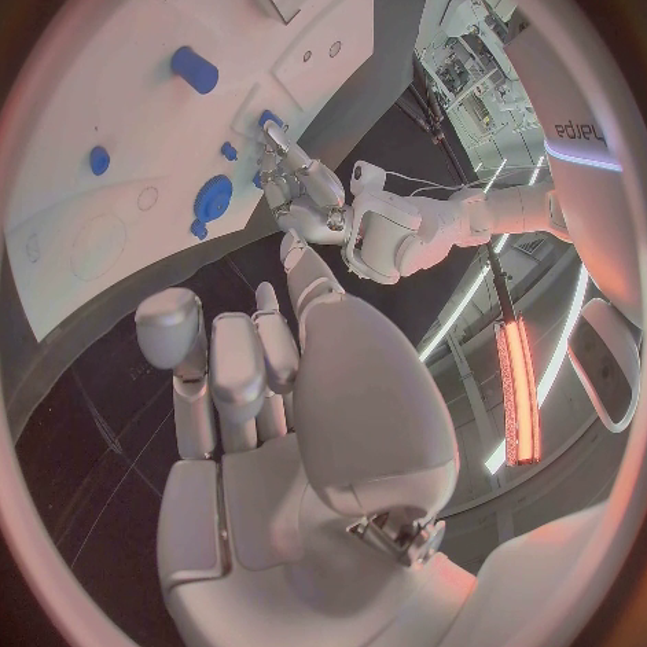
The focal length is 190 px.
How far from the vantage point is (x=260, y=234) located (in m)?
0.52

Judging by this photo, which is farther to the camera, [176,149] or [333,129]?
[333,129]

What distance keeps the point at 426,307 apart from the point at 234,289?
123.3cm

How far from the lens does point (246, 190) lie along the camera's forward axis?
0.912 feet

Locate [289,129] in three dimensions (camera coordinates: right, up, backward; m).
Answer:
(-0.052, 0.242, -0.225)

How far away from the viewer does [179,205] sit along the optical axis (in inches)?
6.43

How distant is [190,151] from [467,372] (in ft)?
9.29

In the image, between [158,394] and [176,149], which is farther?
[158,394]

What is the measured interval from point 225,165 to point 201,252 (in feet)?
0.51

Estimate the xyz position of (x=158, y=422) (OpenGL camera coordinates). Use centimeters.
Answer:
(-59.5, -29.1, -47.3)

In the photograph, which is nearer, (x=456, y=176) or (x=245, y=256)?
(x=456, y=176)

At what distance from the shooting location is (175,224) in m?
0.18

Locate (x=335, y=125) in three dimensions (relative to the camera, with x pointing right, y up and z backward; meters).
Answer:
(0.032, 0.374, -0.342)

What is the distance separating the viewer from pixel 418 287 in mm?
1149

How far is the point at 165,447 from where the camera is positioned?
46.4 cm

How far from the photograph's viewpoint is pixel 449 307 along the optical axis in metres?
2.41

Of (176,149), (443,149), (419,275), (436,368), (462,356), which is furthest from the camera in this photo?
(436,368)

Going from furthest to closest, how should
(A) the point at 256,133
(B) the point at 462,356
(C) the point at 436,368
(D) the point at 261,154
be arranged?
(C) the point at 436,368, (B) the point at 462,356, (D) the point at 261,154, (A) the point at 256,133

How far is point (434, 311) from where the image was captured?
1.21 m

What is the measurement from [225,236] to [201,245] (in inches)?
2.92

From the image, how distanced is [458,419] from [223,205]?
3.22 m

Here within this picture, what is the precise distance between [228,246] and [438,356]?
3055 millimetres

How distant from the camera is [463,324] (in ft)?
8.33
